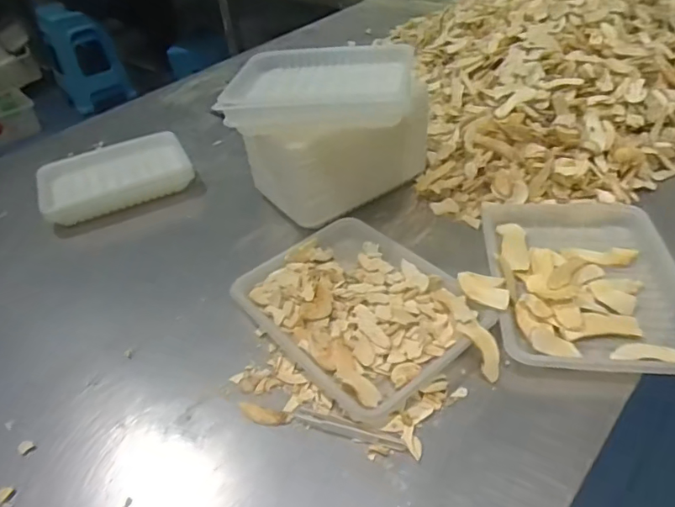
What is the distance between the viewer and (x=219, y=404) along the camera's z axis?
525mm

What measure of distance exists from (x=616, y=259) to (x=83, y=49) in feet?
7.721

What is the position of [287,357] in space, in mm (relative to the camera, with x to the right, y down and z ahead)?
(-55, 116, 553)

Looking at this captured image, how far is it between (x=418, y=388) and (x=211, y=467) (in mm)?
216

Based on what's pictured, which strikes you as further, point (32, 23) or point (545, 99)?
point (32, 23)

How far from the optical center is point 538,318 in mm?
554

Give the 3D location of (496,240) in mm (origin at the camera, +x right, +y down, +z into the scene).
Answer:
(206, -17, 654)

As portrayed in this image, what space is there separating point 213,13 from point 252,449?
216.3cm

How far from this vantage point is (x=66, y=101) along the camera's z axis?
7.235 ft

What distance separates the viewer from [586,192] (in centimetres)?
70.1

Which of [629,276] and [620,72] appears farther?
[620,72]

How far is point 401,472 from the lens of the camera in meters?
0.452

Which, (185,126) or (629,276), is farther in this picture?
(185,126)

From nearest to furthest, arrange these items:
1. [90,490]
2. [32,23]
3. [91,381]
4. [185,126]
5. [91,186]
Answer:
1. [90,490]
2. [91,381]
3. [91,186]
4. [185,126]
5. [32,23]

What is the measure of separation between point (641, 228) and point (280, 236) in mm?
477

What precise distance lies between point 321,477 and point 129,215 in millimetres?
514

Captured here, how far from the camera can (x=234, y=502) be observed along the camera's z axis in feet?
1.461

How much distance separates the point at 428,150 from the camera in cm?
76.8

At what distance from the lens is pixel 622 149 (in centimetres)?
72.0

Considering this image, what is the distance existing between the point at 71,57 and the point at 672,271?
2390mm

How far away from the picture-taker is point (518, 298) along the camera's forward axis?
0.573 meters

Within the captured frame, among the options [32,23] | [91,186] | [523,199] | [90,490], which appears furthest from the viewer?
[32,23]

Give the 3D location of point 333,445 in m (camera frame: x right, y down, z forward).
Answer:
(-0.004, 0.183, 0.474)
